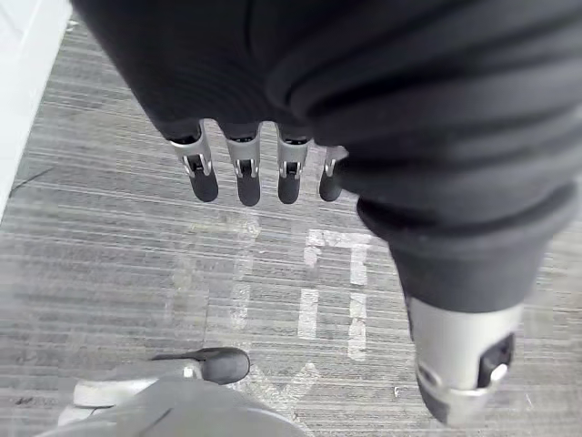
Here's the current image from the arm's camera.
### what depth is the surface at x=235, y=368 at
The surface at x=235, y=368 sits about 55.2 cm away.

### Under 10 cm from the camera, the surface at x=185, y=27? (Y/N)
Y

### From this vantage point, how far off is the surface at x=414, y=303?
The surface at x=414, y=303 sits about 7.4 cm away.

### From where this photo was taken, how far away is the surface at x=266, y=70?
That's 6.7 cm.

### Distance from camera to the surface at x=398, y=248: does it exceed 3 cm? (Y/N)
Y

